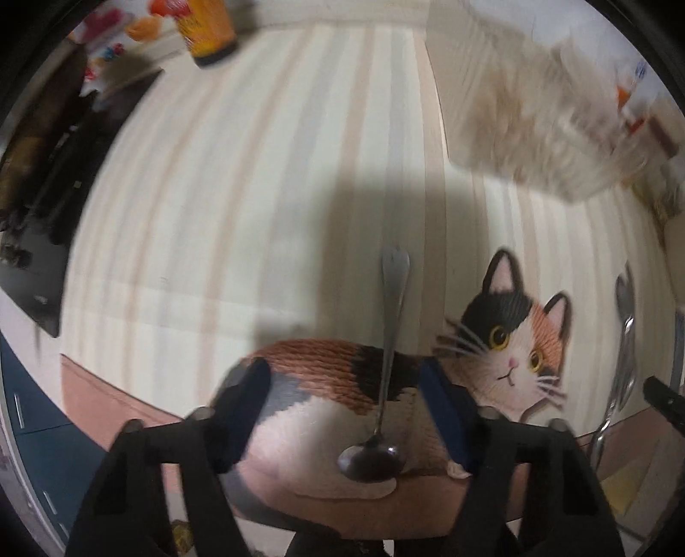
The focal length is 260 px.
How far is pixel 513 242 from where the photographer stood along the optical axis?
0.159m

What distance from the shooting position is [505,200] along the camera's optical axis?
164 mm

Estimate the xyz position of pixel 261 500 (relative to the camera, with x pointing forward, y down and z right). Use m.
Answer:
(0.134, 0.149, -0.058)

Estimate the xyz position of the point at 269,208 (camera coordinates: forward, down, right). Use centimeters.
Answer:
(16.7, -5.5, -5.0)

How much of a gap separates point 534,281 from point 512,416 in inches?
3.85

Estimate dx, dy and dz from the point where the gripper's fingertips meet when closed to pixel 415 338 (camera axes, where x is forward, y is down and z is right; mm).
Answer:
(21, -6, 43)

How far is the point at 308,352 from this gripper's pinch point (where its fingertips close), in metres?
0.029

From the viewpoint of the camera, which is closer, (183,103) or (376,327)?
(376,327)

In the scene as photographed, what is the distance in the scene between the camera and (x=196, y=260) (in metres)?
0.163

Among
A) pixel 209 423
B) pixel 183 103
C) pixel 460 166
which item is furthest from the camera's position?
pixel 183 103

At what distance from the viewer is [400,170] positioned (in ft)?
0.554

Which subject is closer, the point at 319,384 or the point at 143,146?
the point at 319,384

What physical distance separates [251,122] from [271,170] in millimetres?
62

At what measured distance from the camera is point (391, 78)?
187 mm

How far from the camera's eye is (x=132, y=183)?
0.177 metres

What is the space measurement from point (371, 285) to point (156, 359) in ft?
0.539

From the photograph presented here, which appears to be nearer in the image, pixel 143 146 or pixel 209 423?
pixel 209 423

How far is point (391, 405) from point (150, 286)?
19.2 centimetres

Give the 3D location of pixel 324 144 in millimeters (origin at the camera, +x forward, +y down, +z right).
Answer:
(174, -109, -14)

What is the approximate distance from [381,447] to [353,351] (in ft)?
0.214

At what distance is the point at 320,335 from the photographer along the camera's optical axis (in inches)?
6.03

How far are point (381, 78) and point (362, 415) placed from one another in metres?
0.281

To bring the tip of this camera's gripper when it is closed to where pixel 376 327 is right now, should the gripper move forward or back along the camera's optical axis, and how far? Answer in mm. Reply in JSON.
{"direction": "forward", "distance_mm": 23}

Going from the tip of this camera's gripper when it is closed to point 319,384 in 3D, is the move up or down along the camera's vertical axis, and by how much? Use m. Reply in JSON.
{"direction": "down", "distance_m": 0.021}

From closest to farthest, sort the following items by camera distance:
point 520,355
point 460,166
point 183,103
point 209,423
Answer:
point 209,423, point 520,355, point 460,166, point 183,103

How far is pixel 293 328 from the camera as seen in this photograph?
0.506 ft

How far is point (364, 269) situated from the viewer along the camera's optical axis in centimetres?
15.9
